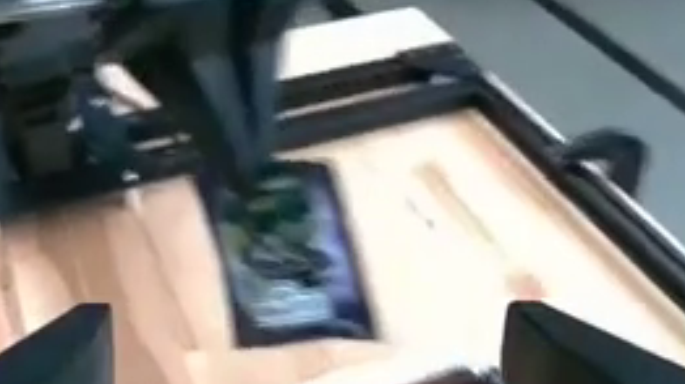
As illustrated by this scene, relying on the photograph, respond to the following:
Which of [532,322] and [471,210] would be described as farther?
[471,210]

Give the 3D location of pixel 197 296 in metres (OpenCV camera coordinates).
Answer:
(-0.098, 0.070, 0.564)

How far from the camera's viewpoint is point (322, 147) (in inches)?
27.69

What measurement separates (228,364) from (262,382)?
0.082 ft

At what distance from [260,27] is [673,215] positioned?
186.4 cm

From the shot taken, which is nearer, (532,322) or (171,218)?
(532,322)

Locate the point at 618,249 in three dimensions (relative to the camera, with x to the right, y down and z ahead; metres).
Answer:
(0.193, 0.041, 0.627)

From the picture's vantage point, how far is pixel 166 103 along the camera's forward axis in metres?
0.318

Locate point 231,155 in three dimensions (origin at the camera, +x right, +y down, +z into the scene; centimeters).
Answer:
(-4.1, -1.3, 30.5)

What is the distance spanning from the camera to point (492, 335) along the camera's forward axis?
1.822ft

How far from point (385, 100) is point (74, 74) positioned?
27.2 cm

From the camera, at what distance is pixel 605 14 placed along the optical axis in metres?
2.743

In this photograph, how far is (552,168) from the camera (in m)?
0.679

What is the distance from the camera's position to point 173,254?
59.4 cm

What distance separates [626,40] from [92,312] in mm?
2700

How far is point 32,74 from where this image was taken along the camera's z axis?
558 millimetres

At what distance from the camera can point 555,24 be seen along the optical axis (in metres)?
2.666

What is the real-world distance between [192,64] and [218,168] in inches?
1.68

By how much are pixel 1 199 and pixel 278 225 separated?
0.363 meters

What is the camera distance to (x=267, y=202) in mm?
313
